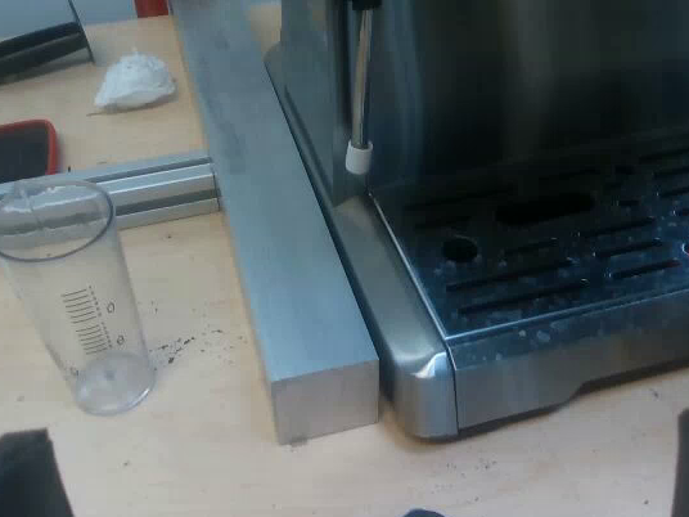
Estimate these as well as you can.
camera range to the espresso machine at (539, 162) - 17.5 inches.
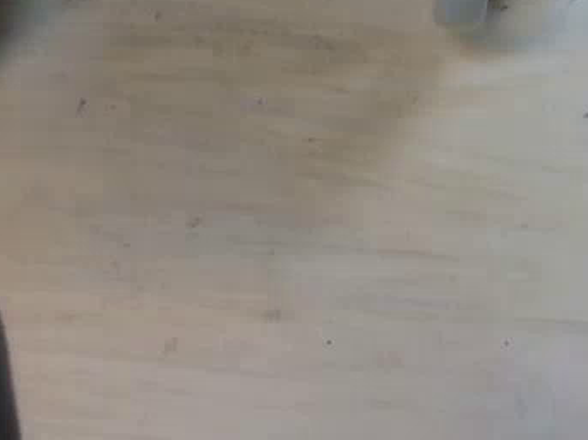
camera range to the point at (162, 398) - 11.6 inches.
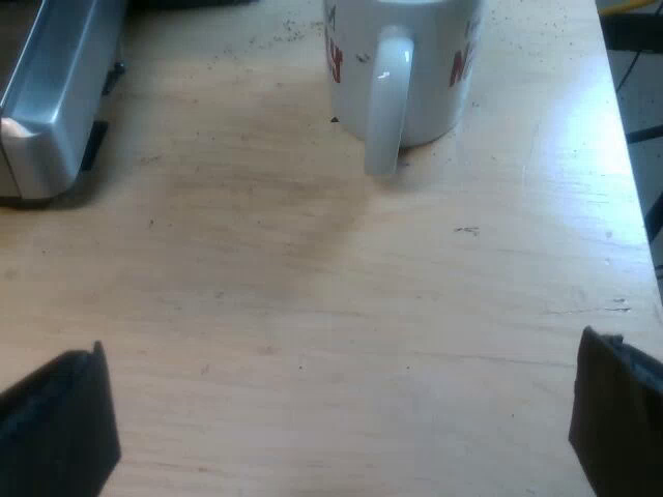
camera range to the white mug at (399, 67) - 10.9 inches.
